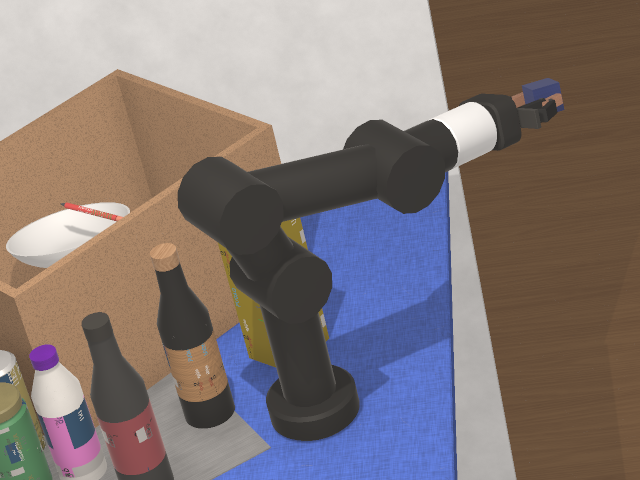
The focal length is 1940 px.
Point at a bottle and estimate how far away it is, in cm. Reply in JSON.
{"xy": [65, 418], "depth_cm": 214.4}
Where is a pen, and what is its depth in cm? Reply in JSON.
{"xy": [91, 211], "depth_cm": 238.8}
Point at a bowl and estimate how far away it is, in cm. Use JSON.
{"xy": [60, 234], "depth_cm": 246.3}
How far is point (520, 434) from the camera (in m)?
3.413
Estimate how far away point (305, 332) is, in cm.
213.1
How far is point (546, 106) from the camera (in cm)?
217.5
